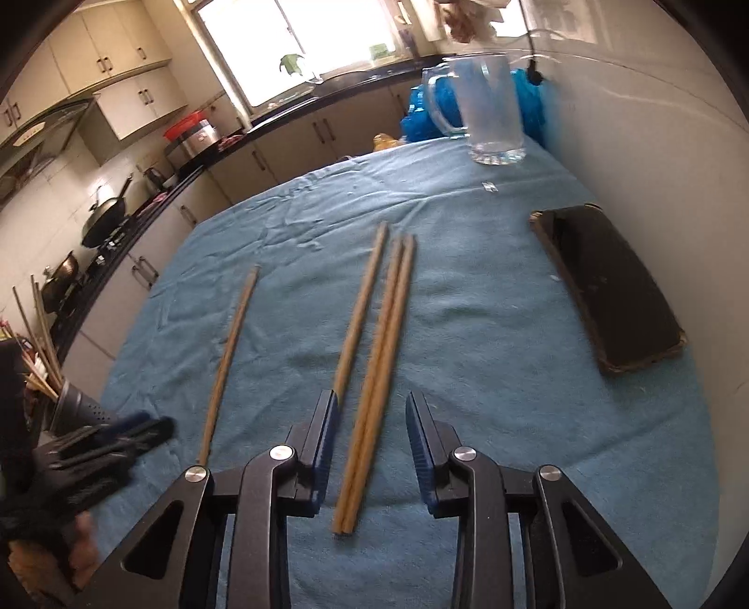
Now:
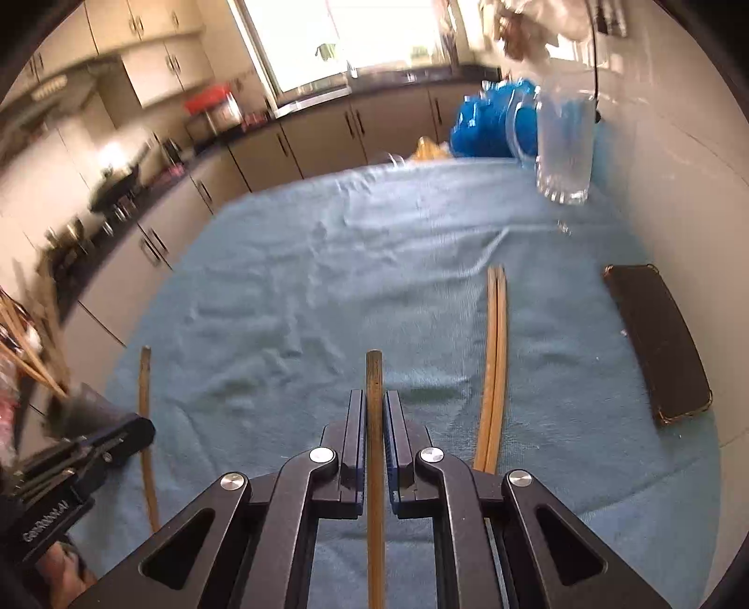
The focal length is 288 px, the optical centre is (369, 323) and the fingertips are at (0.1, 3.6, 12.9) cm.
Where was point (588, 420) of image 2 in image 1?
[500, 374]
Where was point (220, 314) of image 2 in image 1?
[183, 317]
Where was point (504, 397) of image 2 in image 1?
[394, 355]
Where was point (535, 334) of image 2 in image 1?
[439, 291]
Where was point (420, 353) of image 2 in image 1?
[324, 324]
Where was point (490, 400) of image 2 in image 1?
[377, 360]
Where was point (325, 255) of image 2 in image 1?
[265, 253]
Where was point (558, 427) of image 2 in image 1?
[459, 384]
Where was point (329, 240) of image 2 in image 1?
[270, 240]
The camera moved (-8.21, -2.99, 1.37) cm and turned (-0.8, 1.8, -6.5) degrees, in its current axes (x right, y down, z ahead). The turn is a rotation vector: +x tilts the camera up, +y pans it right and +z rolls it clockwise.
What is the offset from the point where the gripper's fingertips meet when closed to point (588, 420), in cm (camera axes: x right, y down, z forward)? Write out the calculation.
In image 1: (500, 374)
Lens distortion: too large to triangulate
Estimated depth ≈ 14.8 cm
Right of the camera ≈ 15.2 cm
Down from the camera ≈ 6.8 cm
Offset = (right, down, depth) − fingertips = (15.2, 6.8, 14.8) − (0.1, 3.6, 12.9) = (15.1, 3.2, 1.9) cm
Between the fingers? no
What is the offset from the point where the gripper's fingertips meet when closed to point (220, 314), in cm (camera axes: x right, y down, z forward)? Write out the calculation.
In image 1: (183, 317)
Lens distortion: too large to triangulate
Estimated depth ≈ 30.8 cm
Right of the camera ≈ -17.6 cm
Down from the camera ≈ -1.1 cm
Offset = (right, down, depth) − fingertips = (-17.6, -1.1, 30.8) − (0.1, 3.6, 12.9) = (-17.7, -4.7, 17.9) cm
Between the fingers? no
